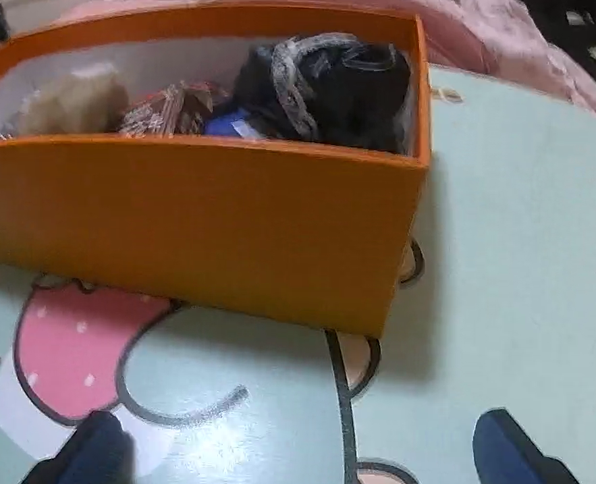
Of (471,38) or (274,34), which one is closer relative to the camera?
(274,34)

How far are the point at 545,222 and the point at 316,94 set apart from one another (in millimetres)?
114

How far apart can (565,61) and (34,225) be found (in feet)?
2.753

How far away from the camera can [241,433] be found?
0.105m

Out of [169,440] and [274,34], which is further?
[274,34]

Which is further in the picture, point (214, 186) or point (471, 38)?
point (471, 38)

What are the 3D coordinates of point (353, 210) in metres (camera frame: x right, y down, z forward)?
(0.012, -0.007, 0.093)

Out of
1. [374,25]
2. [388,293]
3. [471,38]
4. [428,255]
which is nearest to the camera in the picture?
[388,293]

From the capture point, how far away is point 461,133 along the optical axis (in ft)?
0.699

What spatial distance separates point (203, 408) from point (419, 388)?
0.064 m

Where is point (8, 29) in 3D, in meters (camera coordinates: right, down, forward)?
(-1.066, -0.841, 1.130)

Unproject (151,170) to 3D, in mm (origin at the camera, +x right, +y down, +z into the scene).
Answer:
(-36, -19, 99)

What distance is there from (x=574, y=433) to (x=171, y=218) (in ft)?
0.450

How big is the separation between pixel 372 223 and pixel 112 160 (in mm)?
68

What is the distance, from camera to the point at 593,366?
114 millimetres

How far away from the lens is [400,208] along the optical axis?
0.089 metres

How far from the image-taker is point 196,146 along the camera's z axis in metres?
0.091

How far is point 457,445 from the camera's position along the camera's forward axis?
0.100m

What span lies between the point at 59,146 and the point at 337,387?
0.105m

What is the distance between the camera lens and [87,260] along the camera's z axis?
134 millimetres

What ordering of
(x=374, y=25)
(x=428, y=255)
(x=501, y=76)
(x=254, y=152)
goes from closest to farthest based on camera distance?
(x=254, y=152)
(x=428, y=255)
(x=374, y=25)
(x=501, y=76)

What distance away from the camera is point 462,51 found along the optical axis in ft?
1.075

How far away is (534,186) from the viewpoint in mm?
182
